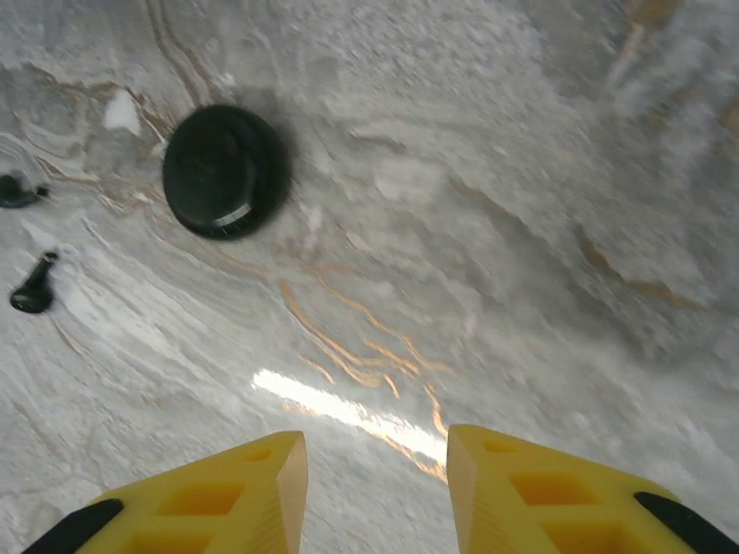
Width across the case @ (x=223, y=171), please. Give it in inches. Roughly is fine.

2 inches

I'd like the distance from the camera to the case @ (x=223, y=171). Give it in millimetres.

156 millimetres

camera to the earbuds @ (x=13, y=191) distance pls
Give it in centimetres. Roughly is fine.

22 centimetres

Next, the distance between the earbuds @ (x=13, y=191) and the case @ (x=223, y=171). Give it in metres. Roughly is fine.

0.14 metres

